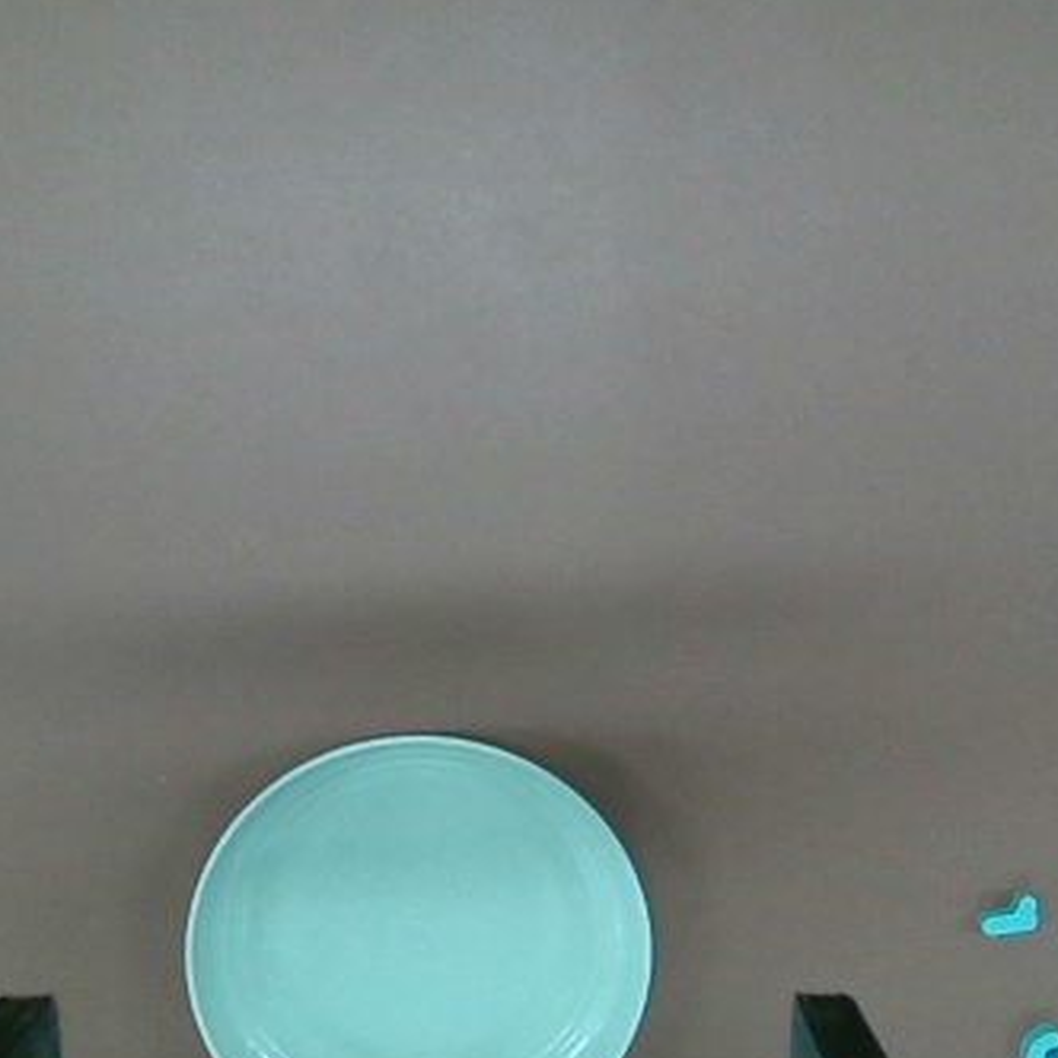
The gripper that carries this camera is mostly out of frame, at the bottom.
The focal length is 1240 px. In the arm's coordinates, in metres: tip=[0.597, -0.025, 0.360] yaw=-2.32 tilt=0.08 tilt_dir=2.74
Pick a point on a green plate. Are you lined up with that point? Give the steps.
Green plate: at (422, 951)
Going straight down, the gripper lands at: (459, 561)
Error right in the picture ≈ -0.020 m
Error up in the picture ≈ -0.175 m
Picture right, in the arm's axes = (cos(yaw), sin(yaw)) = (cos(-2.32), sin(-2.32)) = (-0.681, -0.732)
Picture up, in the arm's axes = (-sin(yaw), cos(yaw)) = (0.732, -0.681)
Move = error right · picture right + error up · picture up = -0.020 · (-0.681, -0.732) + (-0.175) · (0.732, -0.681) = (-0.114, 0.134) m
Target = tip + move = (0.597, -0.025) + (-0.114, 0.134) = (0.483, 0.109) m
Distance to move = √((-0.114)² + 0.134²) = 0.176 m
Lined up (within 0.02 m)? 0.176 ≥ 0.02, so no
